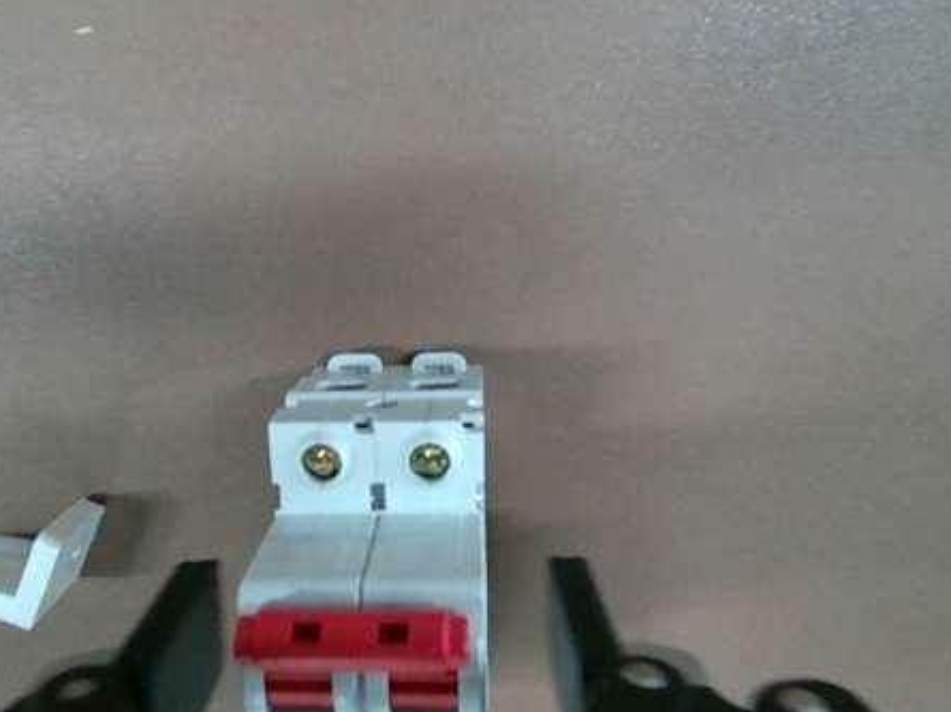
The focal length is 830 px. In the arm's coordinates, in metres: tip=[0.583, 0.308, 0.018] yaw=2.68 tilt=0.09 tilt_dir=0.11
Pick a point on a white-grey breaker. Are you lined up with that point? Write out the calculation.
White-grey breaker: at (375, 505)
Going straight down, the gripper lands at: (382, 593)
Gap right in the picture ~ 0.003 m
Gap up in the picture ~ 0.030 m
Picture right, in the arm's axes = (cos(yaw), sin(yaw)) = (cos(2.68), sin(2.68)) = (-0.895, 0.445)
Picture up, in the arm's axes = (-sin(yaw), cos(yaw)) = (-0.445, -0.895)
Move = gap right * picture right + gap up * picture up = 0.003 * (-0.895, 0.445) + 0.030 * (-0.445, -0.895) = (-0.016, -0.026) m
Target = tip + move = (0.583, 0.308) + (-0.016, -0.026) = (0.567, 0.282) m
Distance to move = sqrt((-0.016)**2 + (-0.026)**2) = 0.031 m
Lined up (within 0.02 m)? 0.031 >= 0.02, so no
